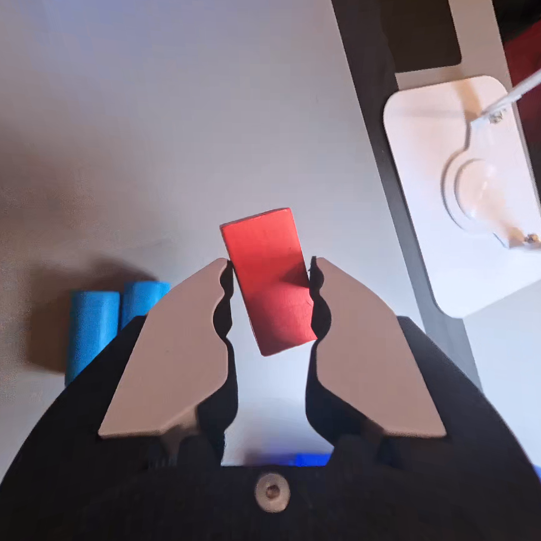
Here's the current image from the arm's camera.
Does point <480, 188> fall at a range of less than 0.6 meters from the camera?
yes
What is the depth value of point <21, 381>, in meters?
around 0.197 meters
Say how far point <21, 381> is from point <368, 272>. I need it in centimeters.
around 27.5 centimeters
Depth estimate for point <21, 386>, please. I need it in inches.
around 7.7 inches
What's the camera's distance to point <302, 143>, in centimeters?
around 26.4 centimeters
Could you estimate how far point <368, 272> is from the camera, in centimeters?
around 27.5 centimeters
